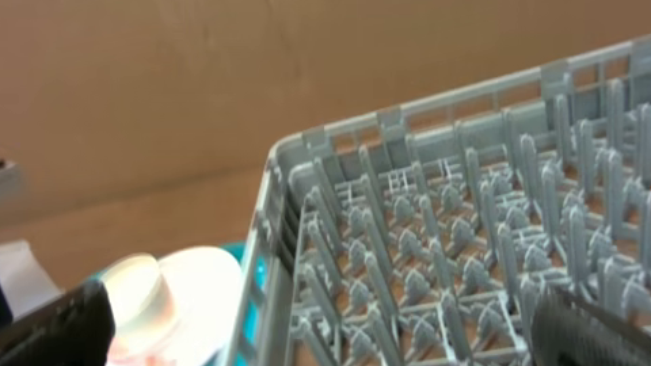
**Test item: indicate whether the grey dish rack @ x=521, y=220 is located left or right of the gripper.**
right

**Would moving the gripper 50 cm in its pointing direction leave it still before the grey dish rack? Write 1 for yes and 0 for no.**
0

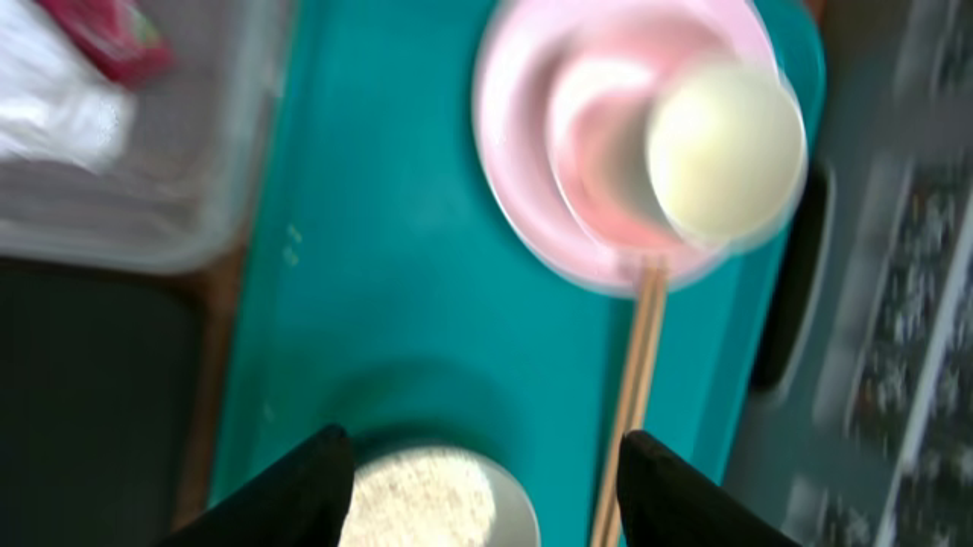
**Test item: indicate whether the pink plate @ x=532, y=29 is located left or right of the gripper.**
right

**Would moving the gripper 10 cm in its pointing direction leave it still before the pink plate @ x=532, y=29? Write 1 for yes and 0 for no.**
1

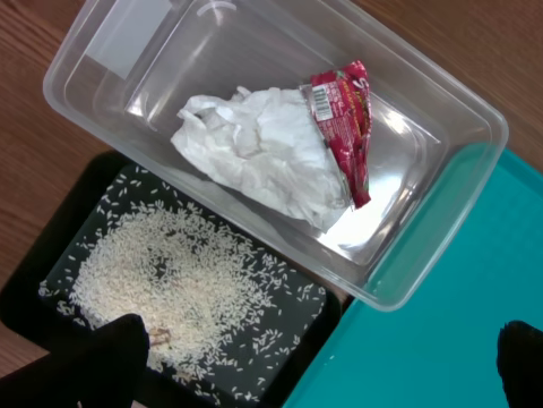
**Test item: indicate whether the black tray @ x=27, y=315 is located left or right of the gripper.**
left

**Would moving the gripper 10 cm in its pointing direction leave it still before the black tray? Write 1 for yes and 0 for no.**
1

